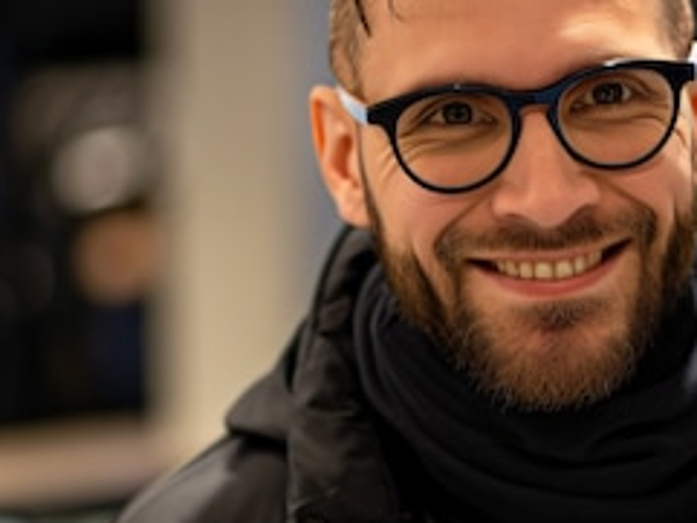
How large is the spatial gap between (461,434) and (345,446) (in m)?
0.09

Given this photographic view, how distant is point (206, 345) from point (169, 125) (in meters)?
1.90

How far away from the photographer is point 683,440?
151 cm

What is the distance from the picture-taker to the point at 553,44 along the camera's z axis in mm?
1436

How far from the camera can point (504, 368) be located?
1.49 m

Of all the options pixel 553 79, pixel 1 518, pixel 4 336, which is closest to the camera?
pixel 553 79

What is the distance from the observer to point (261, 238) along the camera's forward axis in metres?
6.13

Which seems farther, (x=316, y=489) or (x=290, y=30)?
(x=290, y=30)

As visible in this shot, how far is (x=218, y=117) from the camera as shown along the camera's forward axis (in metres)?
6.23

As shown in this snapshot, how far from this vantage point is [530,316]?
1.47m

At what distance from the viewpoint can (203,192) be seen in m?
6.21

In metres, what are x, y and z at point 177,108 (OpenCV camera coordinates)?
(-0.51, -0.46, 6.69)

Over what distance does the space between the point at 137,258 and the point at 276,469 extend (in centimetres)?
769

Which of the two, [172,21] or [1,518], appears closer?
[1,518]

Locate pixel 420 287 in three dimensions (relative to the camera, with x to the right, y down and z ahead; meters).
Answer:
(0.05, 0.02, 1.52)

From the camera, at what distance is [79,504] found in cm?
512

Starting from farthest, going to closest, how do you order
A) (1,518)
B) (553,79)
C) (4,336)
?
(4,336), (1,518), (553,79)

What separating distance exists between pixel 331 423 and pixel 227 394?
192 inches

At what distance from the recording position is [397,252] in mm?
1531

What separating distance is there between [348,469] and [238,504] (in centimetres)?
11

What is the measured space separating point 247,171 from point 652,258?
15.5 feet

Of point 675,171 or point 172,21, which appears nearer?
point 675,171

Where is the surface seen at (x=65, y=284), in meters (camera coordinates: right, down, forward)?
(-1.32, 0.11, 10.45)
